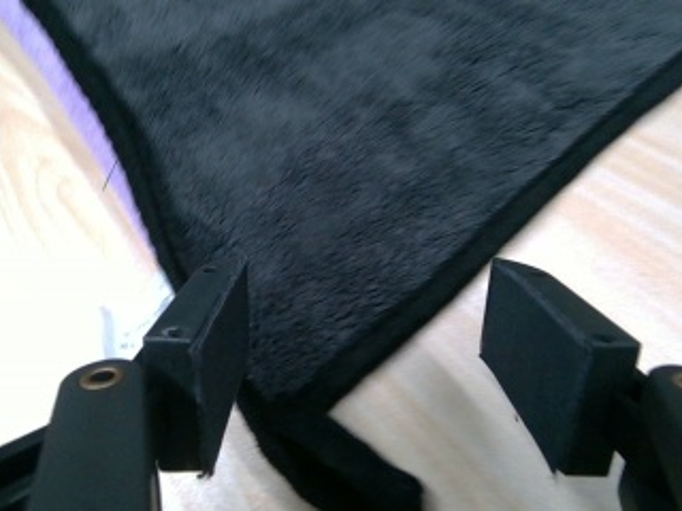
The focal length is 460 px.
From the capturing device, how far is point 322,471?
0.106m

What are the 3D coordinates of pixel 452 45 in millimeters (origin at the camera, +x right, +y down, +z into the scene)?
(43, -82, 182)

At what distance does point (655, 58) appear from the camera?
0.175 meters

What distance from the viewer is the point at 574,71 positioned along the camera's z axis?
6.81 inches

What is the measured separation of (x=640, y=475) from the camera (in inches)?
2.48

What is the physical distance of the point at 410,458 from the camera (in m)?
0.108

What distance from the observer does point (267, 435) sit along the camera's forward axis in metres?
0.111

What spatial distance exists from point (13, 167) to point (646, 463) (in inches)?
7.66

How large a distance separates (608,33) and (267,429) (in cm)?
19.0

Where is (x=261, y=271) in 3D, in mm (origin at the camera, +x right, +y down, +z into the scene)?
(-24, 5, 135)

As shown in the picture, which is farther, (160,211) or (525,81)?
(525,81)

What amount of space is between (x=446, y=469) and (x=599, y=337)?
0.056m

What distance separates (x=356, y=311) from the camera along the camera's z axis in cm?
12.7

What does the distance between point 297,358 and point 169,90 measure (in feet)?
0.392

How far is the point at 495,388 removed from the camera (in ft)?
0.381

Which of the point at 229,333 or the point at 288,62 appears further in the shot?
the point at 288,62

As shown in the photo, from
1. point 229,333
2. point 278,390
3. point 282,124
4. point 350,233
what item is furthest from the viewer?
point 282,124
